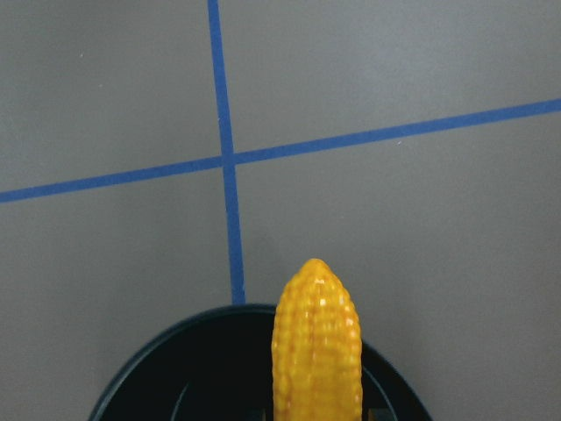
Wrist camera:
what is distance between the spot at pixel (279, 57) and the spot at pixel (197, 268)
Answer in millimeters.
Roughly 194 mm in a straight line.
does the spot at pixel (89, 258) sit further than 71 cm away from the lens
No.
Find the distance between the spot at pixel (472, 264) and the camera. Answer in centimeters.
That's 28.3 cm.
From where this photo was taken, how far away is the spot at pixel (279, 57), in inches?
That's 13.9 in.
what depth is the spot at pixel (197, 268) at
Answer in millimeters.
Around 310 mm.
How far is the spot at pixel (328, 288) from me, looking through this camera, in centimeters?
Around 18.0 cm.
